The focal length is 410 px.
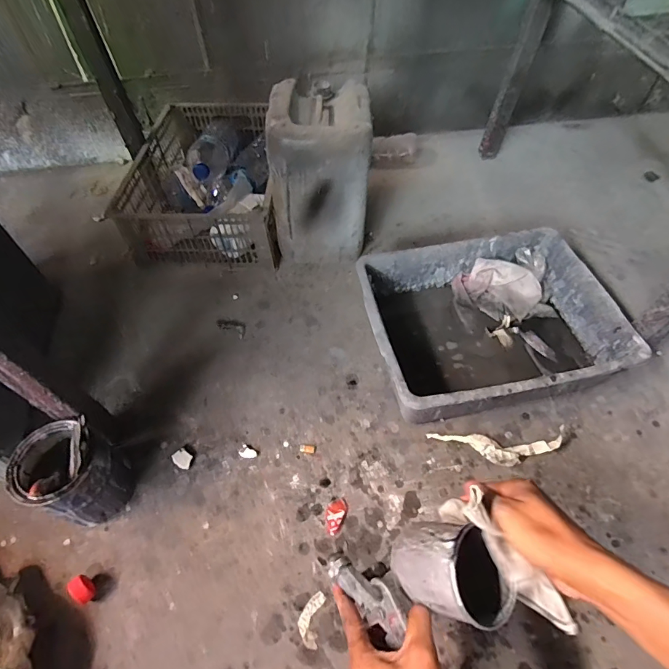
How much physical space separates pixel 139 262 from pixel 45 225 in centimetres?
31.0

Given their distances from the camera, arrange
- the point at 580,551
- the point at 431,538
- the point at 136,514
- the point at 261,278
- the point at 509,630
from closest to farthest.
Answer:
the point at 580,551 → the point at 431,538 → the point at 509,630 → the point at 136,514 → the point at 261,278

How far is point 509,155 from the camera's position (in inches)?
44.71

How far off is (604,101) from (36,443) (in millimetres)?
1613

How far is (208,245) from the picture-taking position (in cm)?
88.2

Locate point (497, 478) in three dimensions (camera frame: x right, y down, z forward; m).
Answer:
(0.249, 0.219, 0.632)

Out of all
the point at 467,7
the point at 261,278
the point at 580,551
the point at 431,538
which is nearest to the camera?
the point at 580,551

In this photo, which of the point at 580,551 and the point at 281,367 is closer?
the point at 580,551

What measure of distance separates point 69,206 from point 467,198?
99.9 centimetres

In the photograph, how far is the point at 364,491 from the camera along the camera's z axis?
0.63 metres

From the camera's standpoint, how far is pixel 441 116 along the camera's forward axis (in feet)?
4.08

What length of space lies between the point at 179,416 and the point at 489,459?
0.52 m

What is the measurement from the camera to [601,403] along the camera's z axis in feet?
2.31

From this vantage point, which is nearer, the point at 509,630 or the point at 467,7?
the point at 509,630

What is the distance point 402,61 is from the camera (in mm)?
1081

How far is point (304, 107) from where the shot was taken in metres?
0.76

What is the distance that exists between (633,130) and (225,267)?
1224 millimetres

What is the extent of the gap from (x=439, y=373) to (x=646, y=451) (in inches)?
13.34

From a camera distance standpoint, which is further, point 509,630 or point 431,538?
point 509,630

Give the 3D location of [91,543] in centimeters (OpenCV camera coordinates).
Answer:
(-35.0, 30.2, 59.7)

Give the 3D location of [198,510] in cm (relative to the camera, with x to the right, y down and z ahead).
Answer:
(-20.3, 26.2, 61.8)

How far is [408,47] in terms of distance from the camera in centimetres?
105.3

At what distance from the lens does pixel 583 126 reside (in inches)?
48.62
